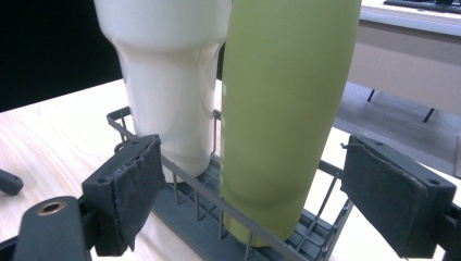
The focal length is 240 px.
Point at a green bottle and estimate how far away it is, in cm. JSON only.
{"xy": [290, 42], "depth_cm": 9.7}
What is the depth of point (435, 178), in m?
0.065
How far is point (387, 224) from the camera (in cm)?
7.5
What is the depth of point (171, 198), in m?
0.260
